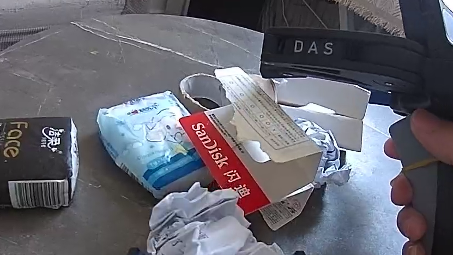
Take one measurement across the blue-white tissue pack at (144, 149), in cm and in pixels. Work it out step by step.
Real size ≈ 4.4 cm
Endpoints: (114, 161), (185, 134)
Size in the image = √((185 − 114)² + (161 − 134)²) = 76 px
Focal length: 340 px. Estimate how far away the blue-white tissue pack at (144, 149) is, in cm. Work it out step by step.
Distance from the camera = focal length × real size / size in the image = 340 × 4.4 / 76 = 19.7 cm
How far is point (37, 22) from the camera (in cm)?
82.9
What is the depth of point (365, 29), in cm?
111.8
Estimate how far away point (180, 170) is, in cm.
17.6
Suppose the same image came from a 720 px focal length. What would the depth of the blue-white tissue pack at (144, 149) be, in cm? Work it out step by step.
Distance from the camera = focal length × real size / size in the image = 720 × 4.4 / 76 = 41.7 cm
